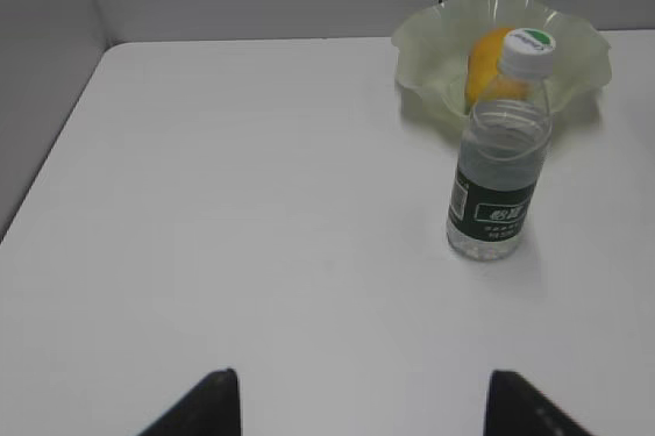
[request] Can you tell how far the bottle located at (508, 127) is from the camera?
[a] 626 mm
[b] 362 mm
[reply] b
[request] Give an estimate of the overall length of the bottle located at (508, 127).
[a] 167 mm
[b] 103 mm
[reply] a
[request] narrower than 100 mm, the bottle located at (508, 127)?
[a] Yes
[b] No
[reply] a
